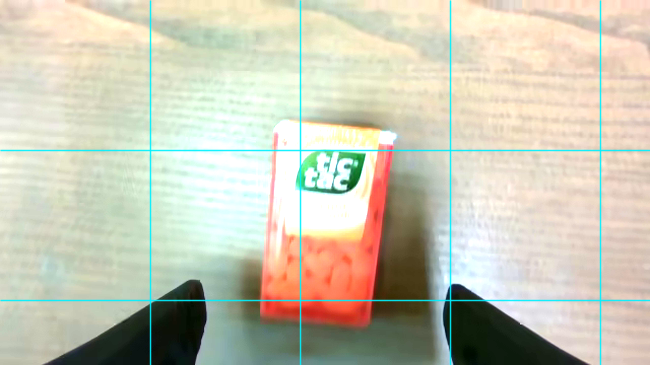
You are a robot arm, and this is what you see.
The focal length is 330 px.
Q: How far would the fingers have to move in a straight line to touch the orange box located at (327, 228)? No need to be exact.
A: 1 inch
